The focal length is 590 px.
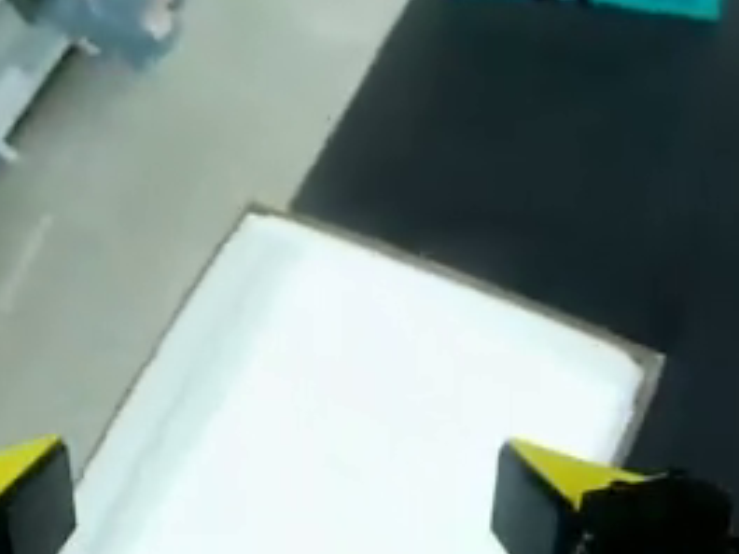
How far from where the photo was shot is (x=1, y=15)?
2314mm

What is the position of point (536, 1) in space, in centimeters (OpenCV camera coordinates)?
(16.9, -26.0, 51.4)

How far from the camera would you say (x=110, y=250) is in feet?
5.787

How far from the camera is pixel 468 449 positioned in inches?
14.82

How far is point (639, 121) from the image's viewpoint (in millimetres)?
426

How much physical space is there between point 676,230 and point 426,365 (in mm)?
203

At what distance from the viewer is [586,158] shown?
0.434 m

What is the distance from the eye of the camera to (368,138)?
52.6cm

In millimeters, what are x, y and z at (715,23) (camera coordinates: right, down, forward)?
(316, -212, 426)

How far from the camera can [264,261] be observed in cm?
39.7

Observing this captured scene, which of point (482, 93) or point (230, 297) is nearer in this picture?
point (230, 297)

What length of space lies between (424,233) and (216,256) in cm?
16.2

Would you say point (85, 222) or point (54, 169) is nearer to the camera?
point (85, 222)

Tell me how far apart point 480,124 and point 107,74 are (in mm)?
2227

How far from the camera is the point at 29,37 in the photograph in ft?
7.713

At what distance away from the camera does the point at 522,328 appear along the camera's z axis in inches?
12.30

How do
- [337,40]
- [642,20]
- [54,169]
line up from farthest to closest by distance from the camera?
[54,169], [337,40], [642,20]

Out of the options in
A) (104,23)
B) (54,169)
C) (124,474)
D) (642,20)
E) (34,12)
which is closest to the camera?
(124,474)

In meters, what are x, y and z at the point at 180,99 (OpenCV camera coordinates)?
(-0.660, -0.626, 1.944)

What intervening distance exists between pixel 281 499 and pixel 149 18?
2.077m

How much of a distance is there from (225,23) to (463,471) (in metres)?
2.059

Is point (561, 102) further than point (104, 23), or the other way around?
point (104, 23)

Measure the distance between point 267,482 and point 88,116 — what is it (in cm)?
217.7
